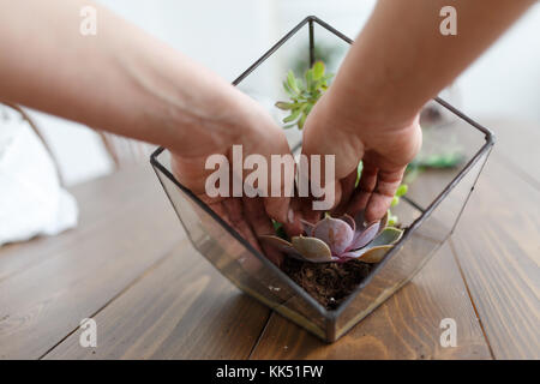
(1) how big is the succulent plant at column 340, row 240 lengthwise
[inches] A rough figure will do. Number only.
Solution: 3
